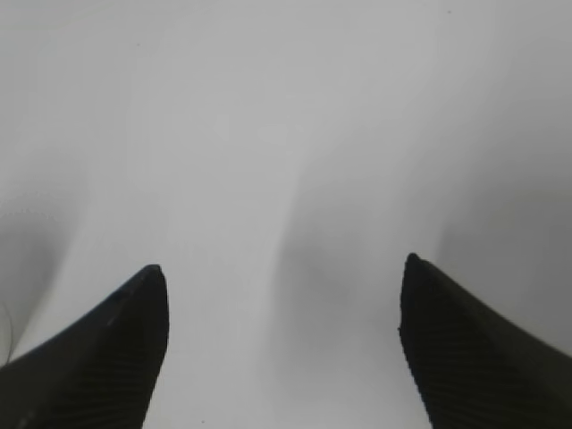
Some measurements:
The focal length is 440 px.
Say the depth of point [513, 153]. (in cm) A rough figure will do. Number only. 18
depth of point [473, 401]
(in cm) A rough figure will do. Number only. 8
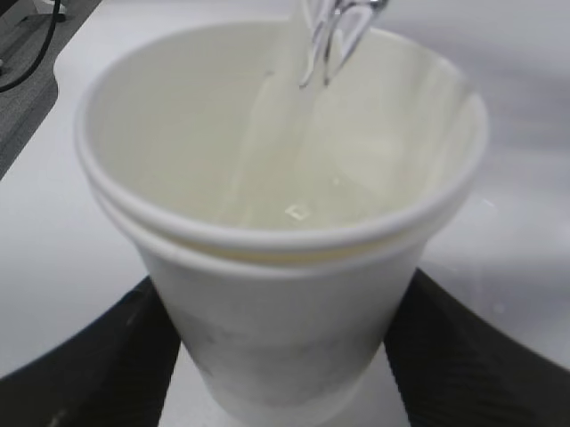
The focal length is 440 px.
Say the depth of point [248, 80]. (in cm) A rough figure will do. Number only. 11
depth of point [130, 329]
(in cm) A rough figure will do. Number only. 8
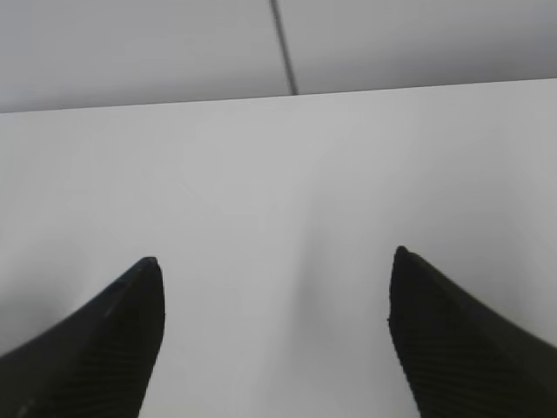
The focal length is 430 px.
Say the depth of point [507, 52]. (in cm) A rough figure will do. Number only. 33
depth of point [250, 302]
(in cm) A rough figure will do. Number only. 24
